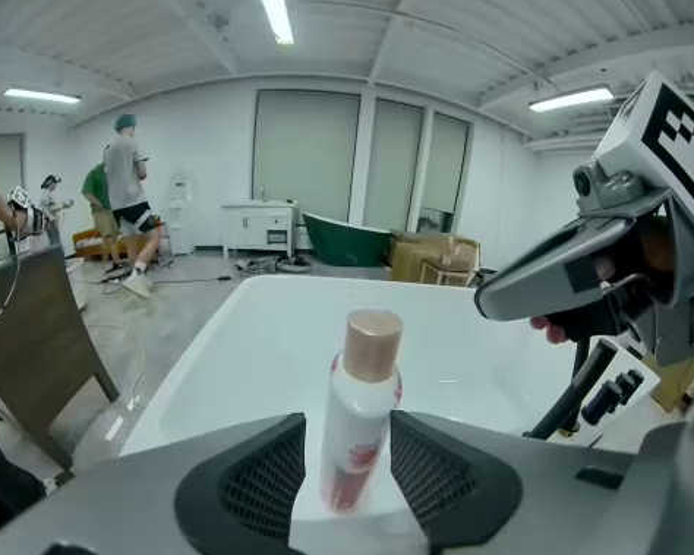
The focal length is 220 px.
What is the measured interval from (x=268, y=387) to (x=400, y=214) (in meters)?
3.503

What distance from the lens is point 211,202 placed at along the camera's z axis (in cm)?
310.1

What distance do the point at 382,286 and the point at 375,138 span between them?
3.175m

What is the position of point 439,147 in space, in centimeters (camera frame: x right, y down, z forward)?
(148.4, -213.5, 322.6)

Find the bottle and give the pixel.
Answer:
[359,410]

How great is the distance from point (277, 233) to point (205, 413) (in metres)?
2.864

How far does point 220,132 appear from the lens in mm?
2792

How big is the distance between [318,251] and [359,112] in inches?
86.36

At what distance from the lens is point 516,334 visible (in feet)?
2.815

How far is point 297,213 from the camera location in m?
3.419

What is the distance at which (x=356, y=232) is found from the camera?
2.922 m

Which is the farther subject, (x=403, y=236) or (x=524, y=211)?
(x=524, y=211)

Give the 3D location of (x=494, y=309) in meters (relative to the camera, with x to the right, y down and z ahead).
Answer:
(0.102, 0.020, 0.135)

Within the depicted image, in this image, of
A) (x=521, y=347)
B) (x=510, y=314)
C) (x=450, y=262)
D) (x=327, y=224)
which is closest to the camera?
(x=510, y=314)

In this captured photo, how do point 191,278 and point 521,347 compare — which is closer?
point 521,347

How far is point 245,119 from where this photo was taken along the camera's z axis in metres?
2.796

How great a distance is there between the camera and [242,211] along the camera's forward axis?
2.779 metres

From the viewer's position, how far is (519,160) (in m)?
3.182
